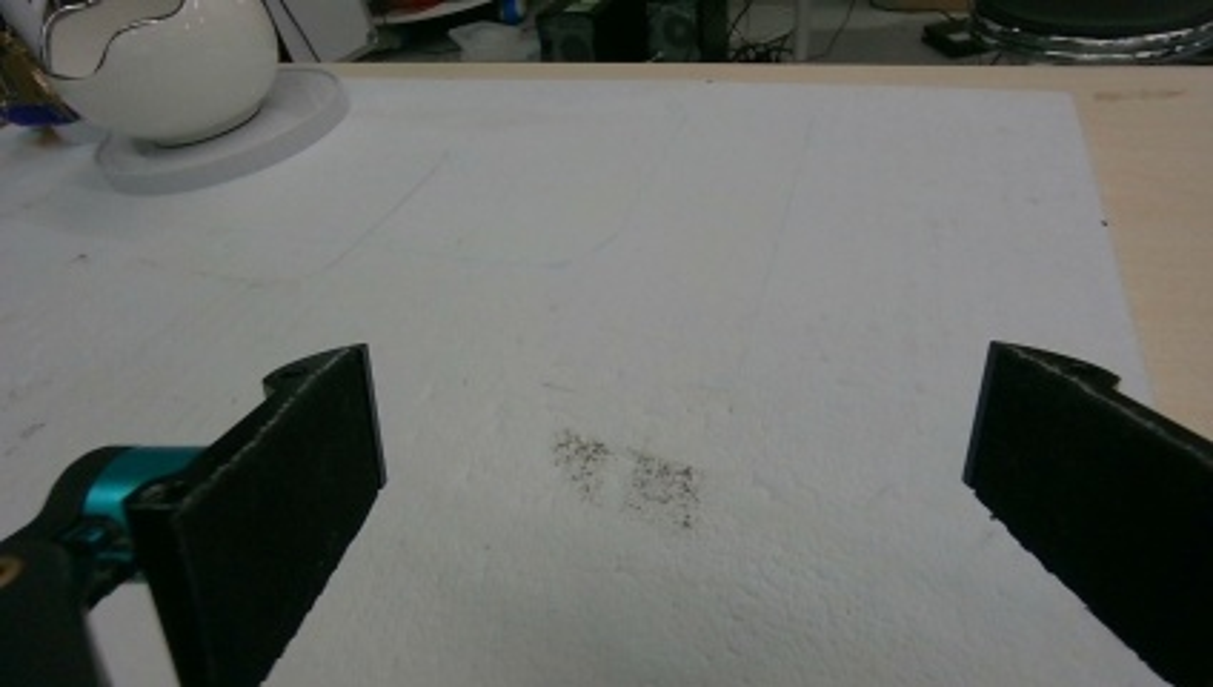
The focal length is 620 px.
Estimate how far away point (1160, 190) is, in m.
0.294
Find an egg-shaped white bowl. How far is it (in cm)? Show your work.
Pixel: (178, 84)
Edges: (87, 119), (272, 35)
Size in the image = sqrt((272 - 87)**2 + (119 - 35)**2) = 203 px
Real size ~ 12.0 cm
Distance = focal length * real size / size in the image = 620 * 12.0 / 203 = 36.7 cm
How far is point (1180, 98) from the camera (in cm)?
35.2
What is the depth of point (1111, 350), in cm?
20.8
